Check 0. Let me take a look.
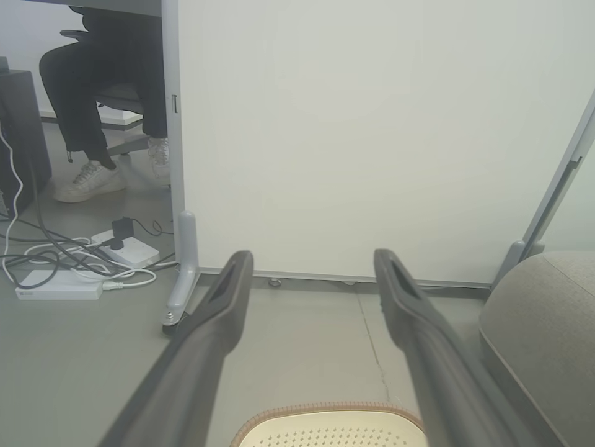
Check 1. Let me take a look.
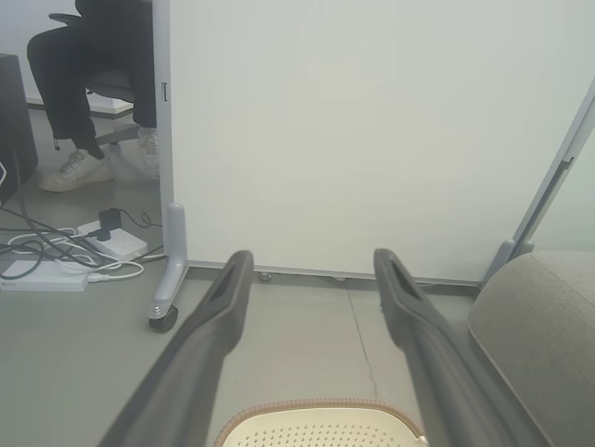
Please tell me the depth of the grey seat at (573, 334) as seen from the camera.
~43.8 cm
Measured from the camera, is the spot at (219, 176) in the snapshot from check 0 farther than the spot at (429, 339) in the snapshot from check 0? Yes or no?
Yes
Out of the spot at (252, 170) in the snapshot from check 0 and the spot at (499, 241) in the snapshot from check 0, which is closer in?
The spot at (252, 170) in the snapshot from check 0
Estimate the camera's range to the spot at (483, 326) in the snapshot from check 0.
~65.4 cm
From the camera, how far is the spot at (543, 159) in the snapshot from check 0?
~72.3 cm
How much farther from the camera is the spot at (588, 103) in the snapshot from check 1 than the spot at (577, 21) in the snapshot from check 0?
10.8 cm
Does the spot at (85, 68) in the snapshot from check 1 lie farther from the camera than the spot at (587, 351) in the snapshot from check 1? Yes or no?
Yes
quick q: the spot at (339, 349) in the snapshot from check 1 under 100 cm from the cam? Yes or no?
Yes
